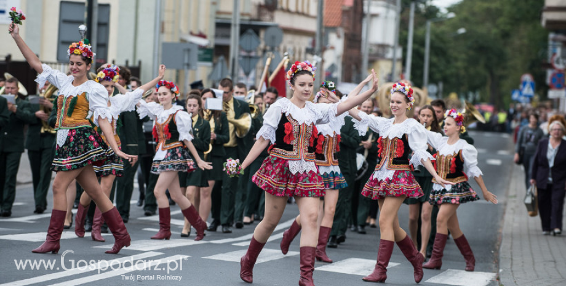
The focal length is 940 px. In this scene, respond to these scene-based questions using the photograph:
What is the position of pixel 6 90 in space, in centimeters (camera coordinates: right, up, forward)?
(-404, 76, 1373)

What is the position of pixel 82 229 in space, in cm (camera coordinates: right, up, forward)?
(-239, -103, 1123)

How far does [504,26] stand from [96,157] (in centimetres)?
6792

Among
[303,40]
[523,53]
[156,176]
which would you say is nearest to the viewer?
[156,176]

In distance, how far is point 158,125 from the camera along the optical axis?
11.8 m

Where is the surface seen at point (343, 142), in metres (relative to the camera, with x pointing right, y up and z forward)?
(0.80, 0.01, 12.43)

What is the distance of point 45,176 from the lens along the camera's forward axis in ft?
44.9

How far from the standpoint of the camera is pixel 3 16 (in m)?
19.2

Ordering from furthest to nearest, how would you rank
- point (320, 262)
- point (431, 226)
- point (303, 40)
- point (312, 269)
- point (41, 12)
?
1. point (303, 40)
2. point (41, 12)
3. point (431, 226)
4. point (320, 262)
5. point (312, 269)

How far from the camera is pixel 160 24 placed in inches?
970

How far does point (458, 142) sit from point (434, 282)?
1919 mm

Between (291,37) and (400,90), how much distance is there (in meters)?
47.5

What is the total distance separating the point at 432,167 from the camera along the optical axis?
9.59 m

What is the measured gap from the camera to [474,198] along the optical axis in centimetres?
1098

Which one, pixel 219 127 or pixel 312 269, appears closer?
pixel 312 269

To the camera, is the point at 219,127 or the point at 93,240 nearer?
the point at 93,240

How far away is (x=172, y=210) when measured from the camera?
16.0 meters

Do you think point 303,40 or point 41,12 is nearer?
point 41,12

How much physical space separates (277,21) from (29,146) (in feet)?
131

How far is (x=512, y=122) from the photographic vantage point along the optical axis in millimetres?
69250

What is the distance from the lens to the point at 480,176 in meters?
10.9

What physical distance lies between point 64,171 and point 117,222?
2.47 feet

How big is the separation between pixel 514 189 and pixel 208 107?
13.5 meters
